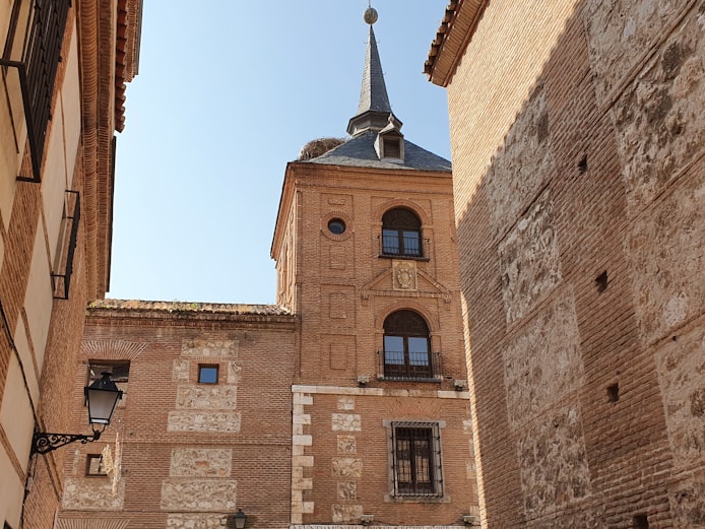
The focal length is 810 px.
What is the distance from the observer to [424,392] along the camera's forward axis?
18.9 m

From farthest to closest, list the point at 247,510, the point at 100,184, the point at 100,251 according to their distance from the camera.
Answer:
the point at 247,510, the point at 100,251, the point at 100,184

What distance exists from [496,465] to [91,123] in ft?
20.5

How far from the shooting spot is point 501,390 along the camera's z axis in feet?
33.1

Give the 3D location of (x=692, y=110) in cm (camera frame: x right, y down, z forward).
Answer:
(286, -130, 684)

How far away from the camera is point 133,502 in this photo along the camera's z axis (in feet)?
55.6

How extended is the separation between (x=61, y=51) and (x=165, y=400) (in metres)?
12.6

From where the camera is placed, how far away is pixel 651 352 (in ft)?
23.4

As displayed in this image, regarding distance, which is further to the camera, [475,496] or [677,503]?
[475,496]

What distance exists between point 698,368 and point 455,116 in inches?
283

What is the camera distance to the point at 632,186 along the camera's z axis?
7632 millimetres

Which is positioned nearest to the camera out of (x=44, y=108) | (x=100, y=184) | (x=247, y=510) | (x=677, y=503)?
(x=44, y=108)

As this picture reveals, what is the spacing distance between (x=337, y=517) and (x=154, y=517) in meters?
3.80

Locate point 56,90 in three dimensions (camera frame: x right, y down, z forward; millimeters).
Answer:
(-2304, -1352, 6338)

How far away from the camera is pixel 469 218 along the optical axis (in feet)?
38.3

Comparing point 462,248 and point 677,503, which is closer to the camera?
point 677,503

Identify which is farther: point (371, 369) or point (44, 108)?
point (371, 369)

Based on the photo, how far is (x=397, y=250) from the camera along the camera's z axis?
20887 millimetres

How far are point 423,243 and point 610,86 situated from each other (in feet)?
42.4

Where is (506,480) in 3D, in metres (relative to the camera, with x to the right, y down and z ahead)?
(1.84, 2.58, 9.73)

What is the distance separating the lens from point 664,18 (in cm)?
731

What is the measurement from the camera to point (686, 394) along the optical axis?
6.61 m

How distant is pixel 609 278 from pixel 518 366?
82.7 inches
